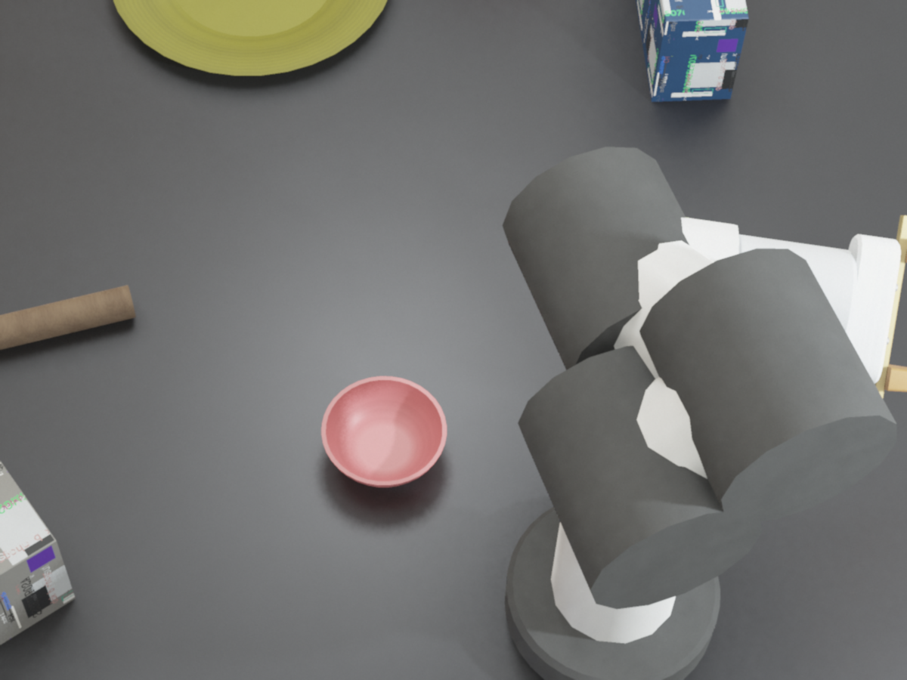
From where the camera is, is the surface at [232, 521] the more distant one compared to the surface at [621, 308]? yes
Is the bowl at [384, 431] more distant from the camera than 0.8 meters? yes
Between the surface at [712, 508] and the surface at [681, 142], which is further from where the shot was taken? The farther one is the surface at [681, 142].
